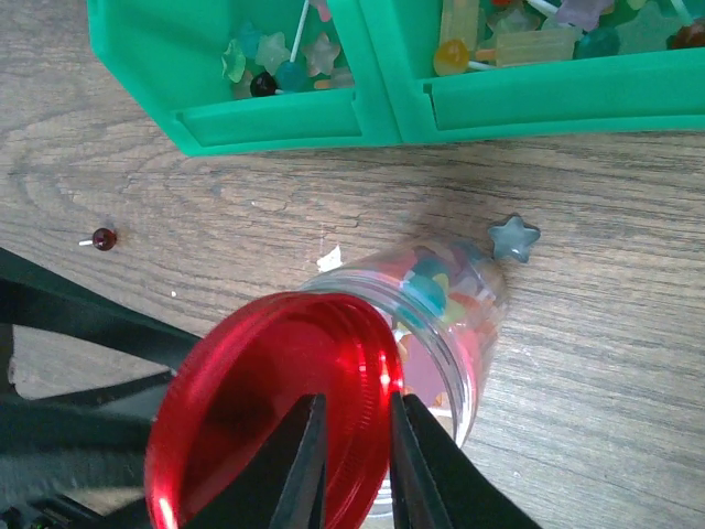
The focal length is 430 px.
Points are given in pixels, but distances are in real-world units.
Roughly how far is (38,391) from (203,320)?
0.217m

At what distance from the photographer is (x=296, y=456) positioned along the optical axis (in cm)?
6.5

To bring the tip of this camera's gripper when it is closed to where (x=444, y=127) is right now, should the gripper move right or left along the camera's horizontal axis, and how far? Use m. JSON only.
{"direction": "right", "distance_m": 0.035}

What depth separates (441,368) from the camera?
0.352 ft

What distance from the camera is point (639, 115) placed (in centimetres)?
14.2

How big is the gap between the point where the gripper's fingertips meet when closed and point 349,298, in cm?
2.7

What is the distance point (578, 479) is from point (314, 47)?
0.812 ft

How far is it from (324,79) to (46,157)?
243 millimetres

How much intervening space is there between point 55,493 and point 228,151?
175 millimetres

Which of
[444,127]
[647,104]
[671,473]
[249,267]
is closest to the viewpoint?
[647,104]

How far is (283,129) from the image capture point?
0.195 m

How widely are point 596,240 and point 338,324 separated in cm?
13.6

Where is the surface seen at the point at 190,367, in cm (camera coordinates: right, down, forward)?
(-2.7, 1.8, 7.3)

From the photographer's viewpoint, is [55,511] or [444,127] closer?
[444,127]

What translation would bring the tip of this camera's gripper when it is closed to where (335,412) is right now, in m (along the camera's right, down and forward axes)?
(-0.005, 0.003, 0.014)

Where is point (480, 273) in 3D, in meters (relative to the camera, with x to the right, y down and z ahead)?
(0.053, 0.004, 0.173)

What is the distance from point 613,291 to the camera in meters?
0.184

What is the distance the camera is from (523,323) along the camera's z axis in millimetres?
202

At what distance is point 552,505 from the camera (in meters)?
0.210

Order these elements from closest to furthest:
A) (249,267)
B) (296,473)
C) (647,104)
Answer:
(296,473), (647,104), (249,267)

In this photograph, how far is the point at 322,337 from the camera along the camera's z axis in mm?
106

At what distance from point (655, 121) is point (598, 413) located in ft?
0.419

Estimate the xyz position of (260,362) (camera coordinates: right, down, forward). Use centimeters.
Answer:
(-2.0, 2.2, 9.6)

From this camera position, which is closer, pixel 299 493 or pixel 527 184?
pixel 299 493

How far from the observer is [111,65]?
0.597 ft

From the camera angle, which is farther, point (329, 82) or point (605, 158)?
point (329, 82)

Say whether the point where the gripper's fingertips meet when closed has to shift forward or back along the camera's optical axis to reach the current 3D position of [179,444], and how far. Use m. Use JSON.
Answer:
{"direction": "back", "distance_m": 0.025}
